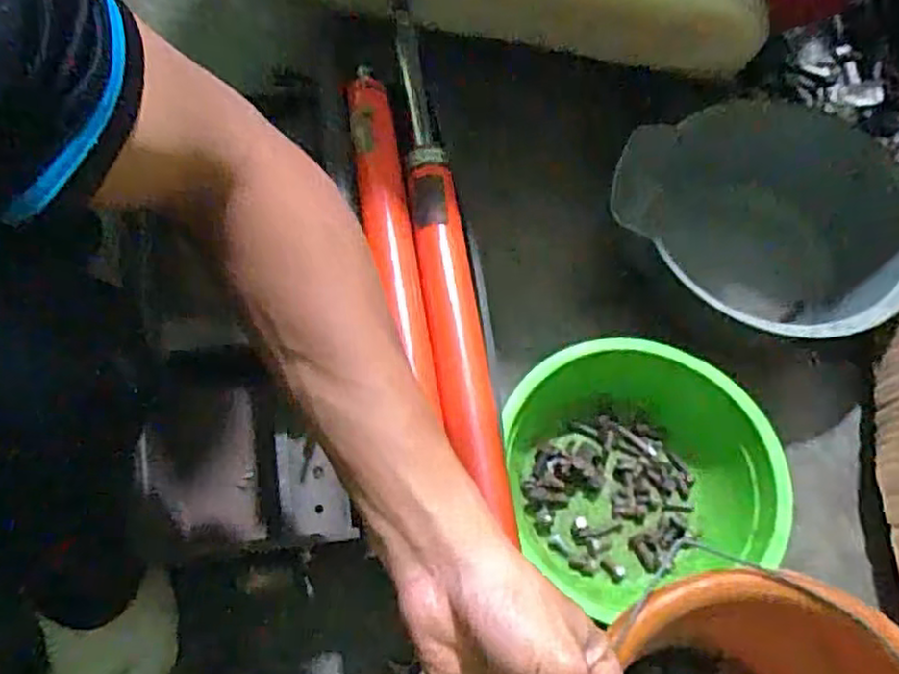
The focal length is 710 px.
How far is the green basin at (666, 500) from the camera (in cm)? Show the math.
Edge pixels: (508, 481), (793, 483)
Actual size ~ 23.8 cm
Apparent size = sqrt((793 - 508)**2 + (483 - 481)**2) = 285 px
Distance from the camera = focal length * actual size / apparent size = 710 * 23.8 / 285 = 59.3 cm
